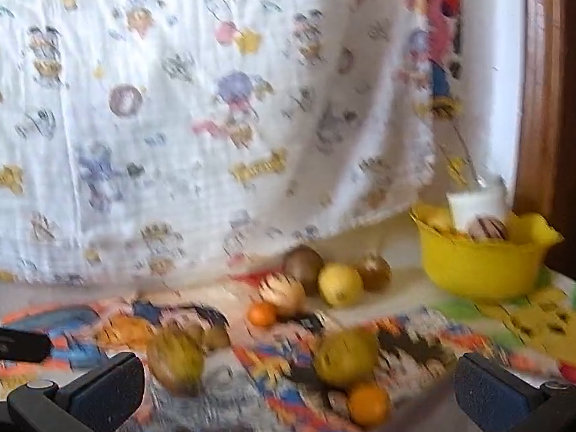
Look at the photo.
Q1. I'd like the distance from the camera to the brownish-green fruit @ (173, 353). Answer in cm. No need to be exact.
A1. approximately 39 cm

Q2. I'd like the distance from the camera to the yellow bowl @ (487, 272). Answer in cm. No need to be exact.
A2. approximately 57 cm

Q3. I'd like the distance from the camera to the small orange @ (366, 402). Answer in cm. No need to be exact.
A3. approximately 37 cm

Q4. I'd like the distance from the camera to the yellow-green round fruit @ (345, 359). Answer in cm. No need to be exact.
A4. approximately 40 cm

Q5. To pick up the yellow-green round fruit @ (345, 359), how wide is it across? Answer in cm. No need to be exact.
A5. approximately 6 cm

